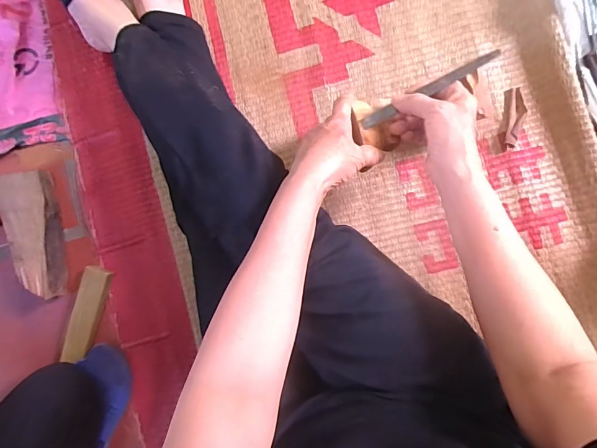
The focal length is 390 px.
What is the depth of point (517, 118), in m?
0.53
